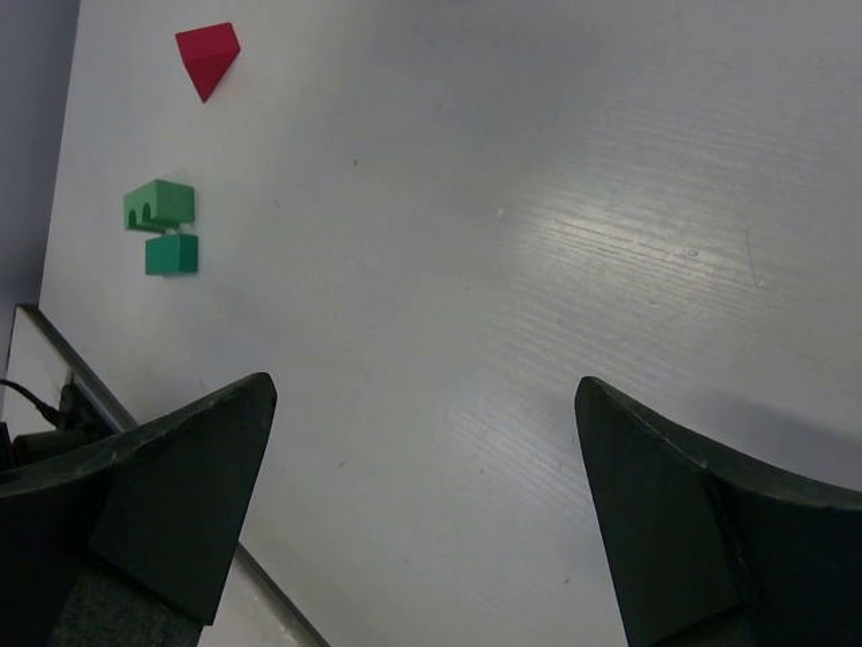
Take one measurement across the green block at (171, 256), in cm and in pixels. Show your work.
Actual size: about 3.2 cm
Edges: (171, 235), (171, 275)
Apparent size = 275 - 235 = 40 px
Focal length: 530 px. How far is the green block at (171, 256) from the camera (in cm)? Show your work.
Distance = focal length * actual size / apparent size = 530 * 3.2 / 40 = 42.4 cm
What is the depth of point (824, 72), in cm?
17.5
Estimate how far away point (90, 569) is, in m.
0.074
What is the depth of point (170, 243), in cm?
41.4
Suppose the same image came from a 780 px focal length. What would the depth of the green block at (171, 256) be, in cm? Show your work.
Distance = focal length * actual size / apparent size = 780 * 3.2 / 40 = 62.4 cm
